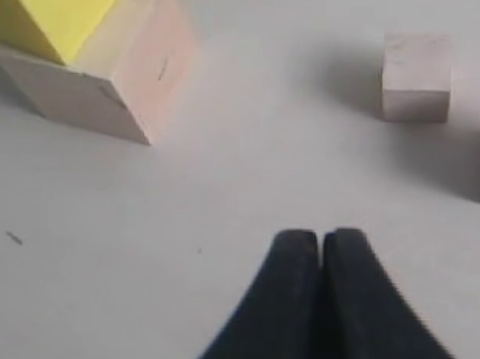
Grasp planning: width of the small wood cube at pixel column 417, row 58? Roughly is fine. 4 centimetres
